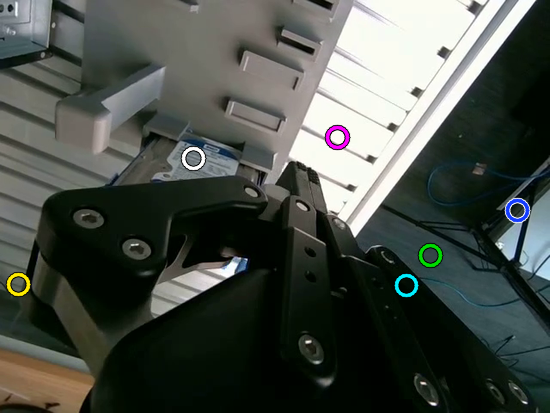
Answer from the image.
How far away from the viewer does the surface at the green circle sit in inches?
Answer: It's roughly 57.2 in from the lens.
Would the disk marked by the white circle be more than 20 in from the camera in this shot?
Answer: no
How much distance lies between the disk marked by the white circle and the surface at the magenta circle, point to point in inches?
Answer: roughly 5.9 in
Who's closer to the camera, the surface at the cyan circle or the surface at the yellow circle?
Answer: The surface at the cyan circle, it seems.
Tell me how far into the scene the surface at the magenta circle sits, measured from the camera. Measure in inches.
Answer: Looks like 13.9 in.
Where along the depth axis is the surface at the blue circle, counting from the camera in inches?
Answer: Roughly 46.1 in from the viewpoint.
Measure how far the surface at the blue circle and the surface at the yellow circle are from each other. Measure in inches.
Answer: Around 55.2 in.
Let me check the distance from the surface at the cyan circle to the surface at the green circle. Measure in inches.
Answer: Close to 58.9 in.
